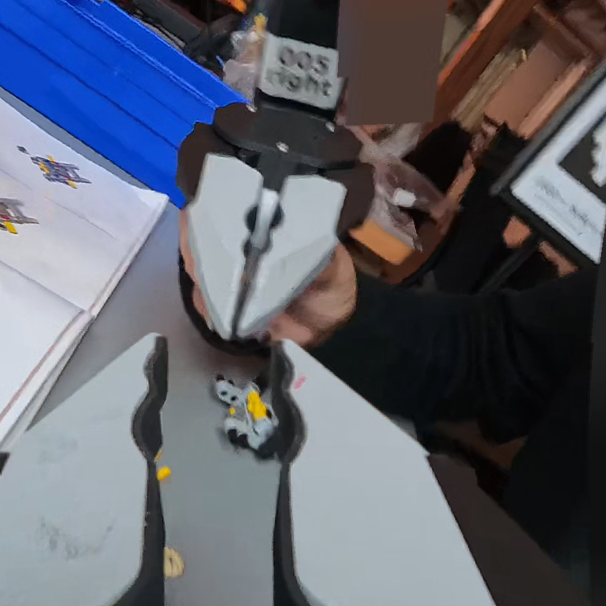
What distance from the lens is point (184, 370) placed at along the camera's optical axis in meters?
0.35

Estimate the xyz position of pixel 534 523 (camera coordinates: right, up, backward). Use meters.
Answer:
(0.154, -0.151, -0.384)

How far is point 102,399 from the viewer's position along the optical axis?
101 mm

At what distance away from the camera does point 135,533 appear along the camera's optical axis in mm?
72

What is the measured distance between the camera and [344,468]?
90mm

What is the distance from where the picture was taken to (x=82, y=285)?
349 mm

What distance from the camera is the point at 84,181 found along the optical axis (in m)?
0.49

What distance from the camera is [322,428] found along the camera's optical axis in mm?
99

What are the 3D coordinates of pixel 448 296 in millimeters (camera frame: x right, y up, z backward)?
(123, 1, -520)

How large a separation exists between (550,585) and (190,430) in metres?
0.25

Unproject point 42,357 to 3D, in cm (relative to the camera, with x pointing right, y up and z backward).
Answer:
(-12.9, -2.7, -25.9)

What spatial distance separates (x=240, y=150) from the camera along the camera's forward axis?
0.873ft

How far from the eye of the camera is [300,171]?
269 millimetres
